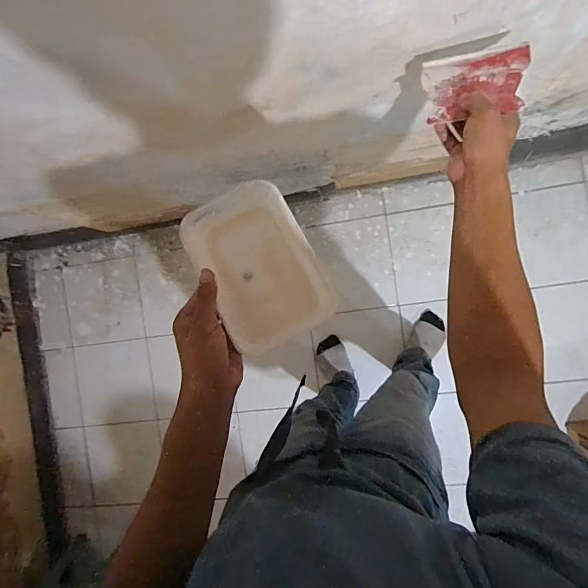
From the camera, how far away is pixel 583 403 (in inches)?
49.78

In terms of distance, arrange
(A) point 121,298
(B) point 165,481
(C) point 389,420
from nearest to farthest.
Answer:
(B) point 165,481 < (C) point 389,420 < (A) point 121,298

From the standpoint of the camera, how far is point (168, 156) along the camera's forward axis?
0.840m

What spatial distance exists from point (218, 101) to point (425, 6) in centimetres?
29.9

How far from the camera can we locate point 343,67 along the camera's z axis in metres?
0.596

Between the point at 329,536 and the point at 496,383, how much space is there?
0.251m

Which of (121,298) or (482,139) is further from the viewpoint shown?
(121,298)

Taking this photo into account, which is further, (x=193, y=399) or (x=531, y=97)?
(x=531, y=97)

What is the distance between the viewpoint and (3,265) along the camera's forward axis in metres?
1.330

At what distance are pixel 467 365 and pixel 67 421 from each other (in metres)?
1.428

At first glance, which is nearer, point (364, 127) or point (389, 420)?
point (389, 420)

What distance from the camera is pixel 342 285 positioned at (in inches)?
54.16

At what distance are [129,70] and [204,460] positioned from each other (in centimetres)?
46.8

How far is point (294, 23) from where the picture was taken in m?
0.483

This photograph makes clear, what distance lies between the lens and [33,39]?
455 mm

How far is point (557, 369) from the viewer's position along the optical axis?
50.37 inches

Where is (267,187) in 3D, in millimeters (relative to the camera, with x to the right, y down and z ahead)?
(-29, -118, 464)

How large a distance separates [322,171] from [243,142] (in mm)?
288

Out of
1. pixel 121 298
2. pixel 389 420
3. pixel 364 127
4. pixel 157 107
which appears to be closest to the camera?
pixel 157 107

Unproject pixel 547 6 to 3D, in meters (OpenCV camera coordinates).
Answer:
(0.310, -0.353, 0.517)

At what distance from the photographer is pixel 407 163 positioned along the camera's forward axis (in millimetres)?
1119

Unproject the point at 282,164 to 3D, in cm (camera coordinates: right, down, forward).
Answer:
(-2.7, -29.7, 96.7)

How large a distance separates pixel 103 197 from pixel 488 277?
911mm
